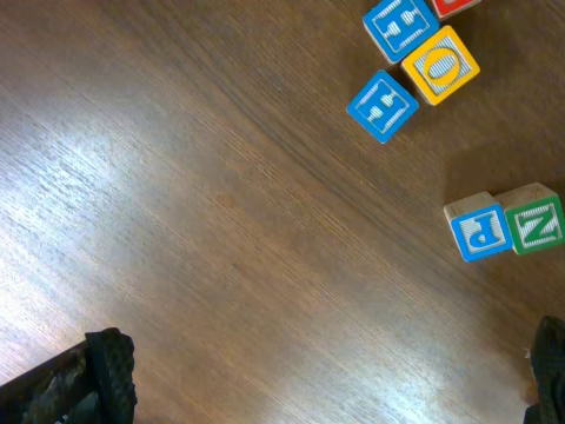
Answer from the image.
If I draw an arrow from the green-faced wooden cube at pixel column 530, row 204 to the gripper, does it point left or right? left
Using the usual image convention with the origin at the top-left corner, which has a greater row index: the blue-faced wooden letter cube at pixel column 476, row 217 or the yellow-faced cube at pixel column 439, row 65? the blue-faced wooden letter cube
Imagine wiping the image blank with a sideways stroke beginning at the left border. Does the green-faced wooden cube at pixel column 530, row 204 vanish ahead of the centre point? no
